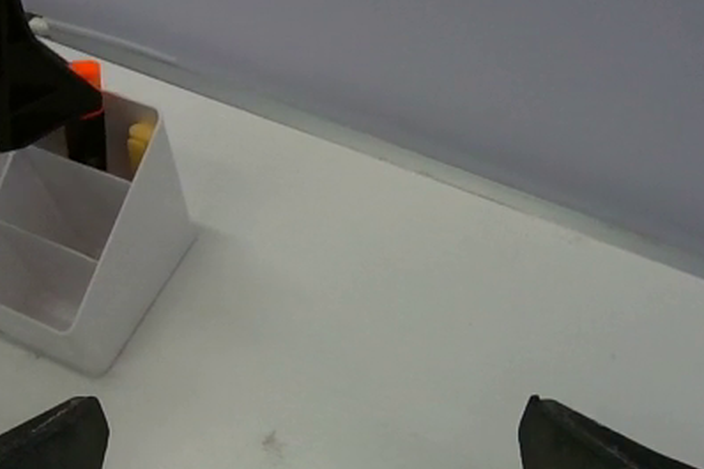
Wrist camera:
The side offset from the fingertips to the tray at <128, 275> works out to 0.124 m to the left.
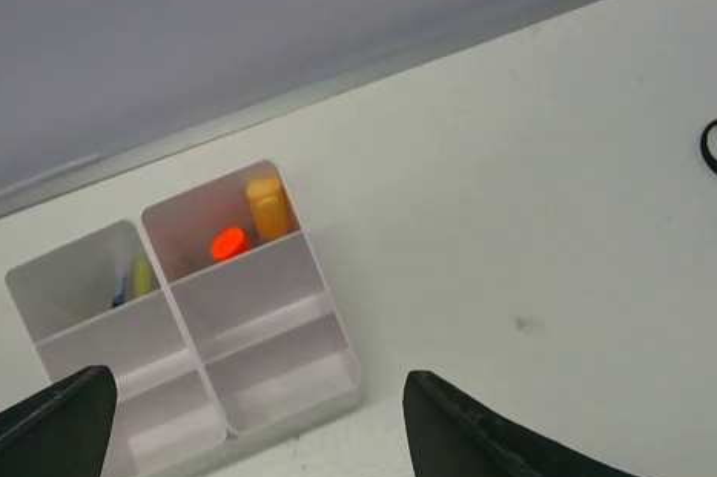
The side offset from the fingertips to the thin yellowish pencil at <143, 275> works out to 0.089 m to the left.
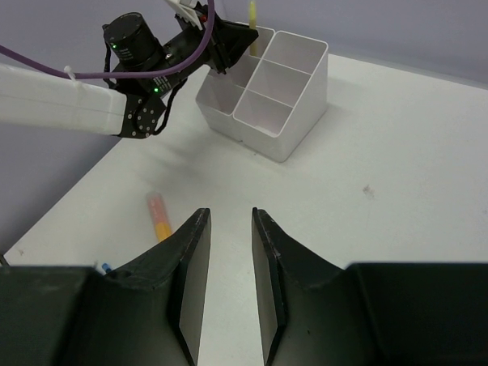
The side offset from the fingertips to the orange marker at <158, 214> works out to 0.120 m to the left.
